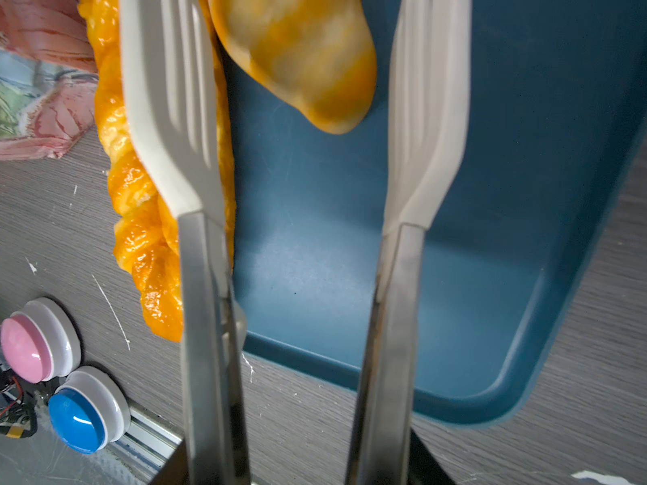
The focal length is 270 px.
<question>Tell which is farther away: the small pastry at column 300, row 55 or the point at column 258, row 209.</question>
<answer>the point at column 258, row 209</answer>
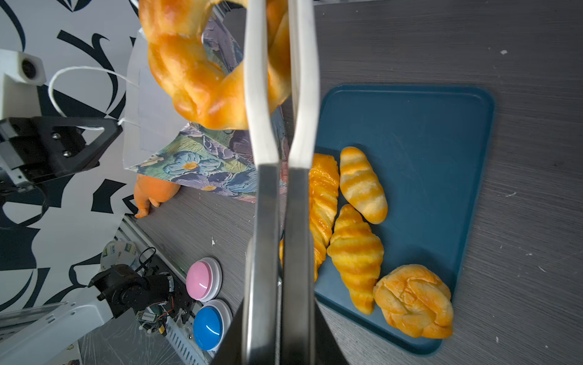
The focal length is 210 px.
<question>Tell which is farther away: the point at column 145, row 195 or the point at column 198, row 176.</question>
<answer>the point at column 145, row 195</answer>
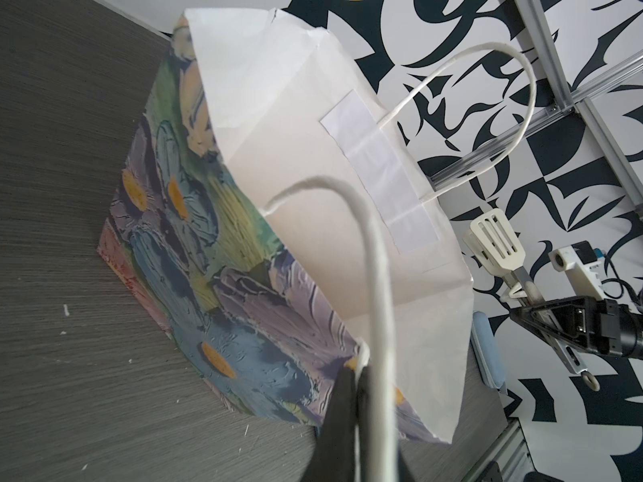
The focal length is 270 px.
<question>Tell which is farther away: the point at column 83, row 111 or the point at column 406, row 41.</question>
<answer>the point at column 406, row 41</answer>
